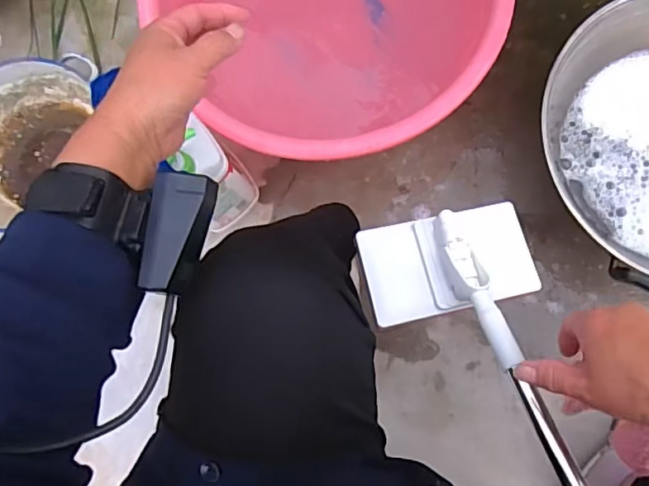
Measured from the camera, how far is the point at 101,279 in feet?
1.065

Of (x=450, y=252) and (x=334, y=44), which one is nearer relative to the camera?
(x=450, y=252)

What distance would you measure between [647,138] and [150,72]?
0.633 m

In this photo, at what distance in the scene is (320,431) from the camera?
37.2 centimetres

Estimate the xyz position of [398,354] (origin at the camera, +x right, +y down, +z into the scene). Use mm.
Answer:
(98, 145, 752)

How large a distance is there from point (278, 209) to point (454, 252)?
14.54 inches

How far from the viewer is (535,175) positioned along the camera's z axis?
2.475 ft

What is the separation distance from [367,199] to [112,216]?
48.4 centimetres

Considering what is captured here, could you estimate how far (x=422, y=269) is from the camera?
510 millimetres

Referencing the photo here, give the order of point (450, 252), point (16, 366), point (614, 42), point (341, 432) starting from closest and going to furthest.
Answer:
point (16, 366), point (341, 432), point (450, 252), point (614, 42)

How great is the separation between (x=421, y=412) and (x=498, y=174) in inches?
13.00

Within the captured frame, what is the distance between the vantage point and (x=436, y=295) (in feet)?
1.652

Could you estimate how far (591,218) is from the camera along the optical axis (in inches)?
27.89

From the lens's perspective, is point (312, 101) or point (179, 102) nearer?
point (179, 102)

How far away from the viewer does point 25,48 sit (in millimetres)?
896

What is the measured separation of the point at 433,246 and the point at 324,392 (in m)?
0.194

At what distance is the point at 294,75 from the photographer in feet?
2.589

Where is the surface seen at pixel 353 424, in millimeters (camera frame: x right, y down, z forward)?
(20, 121, 391)

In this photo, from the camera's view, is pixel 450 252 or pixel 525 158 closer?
pixel 450 252

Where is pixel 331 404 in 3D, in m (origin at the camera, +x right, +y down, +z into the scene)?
(0.006, 0.104, 0.377)

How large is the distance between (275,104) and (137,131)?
46.1cm

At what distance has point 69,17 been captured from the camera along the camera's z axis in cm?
86.9

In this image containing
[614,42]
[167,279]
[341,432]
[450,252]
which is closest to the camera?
[167,279]
